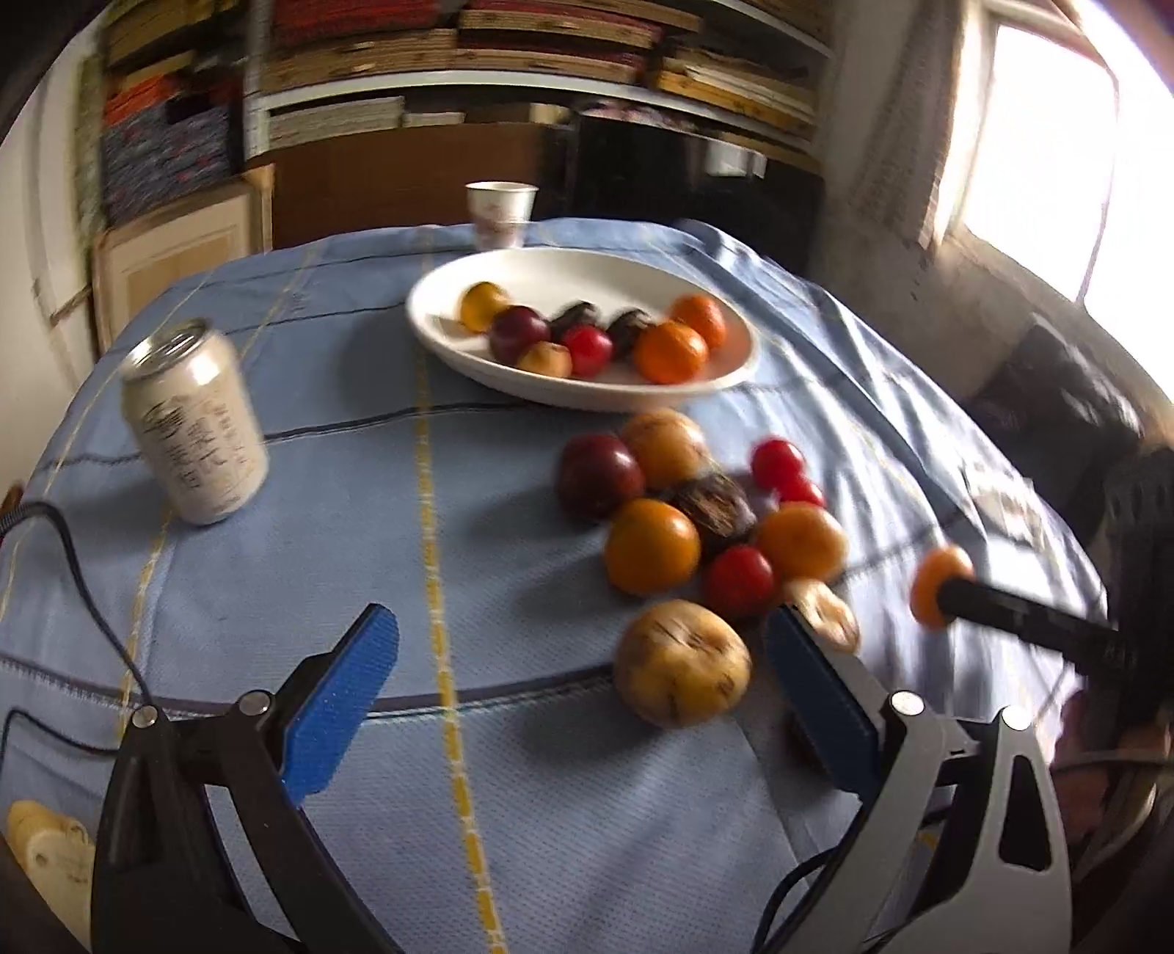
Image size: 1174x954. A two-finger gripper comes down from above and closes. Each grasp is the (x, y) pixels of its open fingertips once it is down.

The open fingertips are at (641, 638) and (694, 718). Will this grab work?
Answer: No

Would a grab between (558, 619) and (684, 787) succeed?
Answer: No

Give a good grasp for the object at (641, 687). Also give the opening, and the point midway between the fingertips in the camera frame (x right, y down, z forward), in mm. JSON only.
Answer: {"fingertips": [[599, 622], [738, 734]], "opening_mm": 68, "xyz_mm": [32, 71, 151]}

